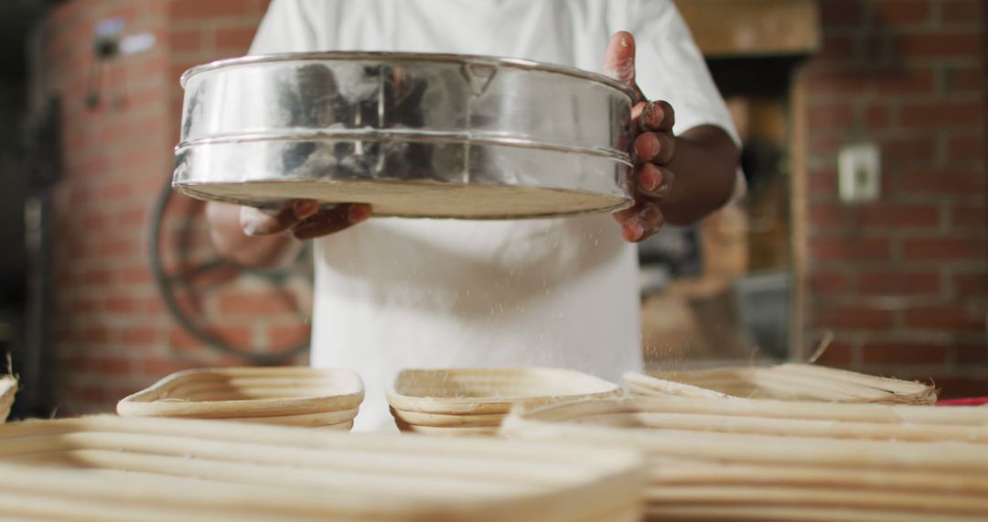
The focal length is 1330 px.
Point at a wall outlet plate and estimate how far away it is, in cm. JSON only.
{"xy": [860, 172], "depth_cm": 254.8}
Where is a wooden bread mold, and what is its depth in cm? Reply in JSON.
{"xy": [783, 385], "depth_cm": 117.8}
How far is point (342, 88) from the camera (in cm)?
95.9
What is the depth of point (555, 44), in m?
1.522
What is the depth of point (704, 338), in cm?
266.2
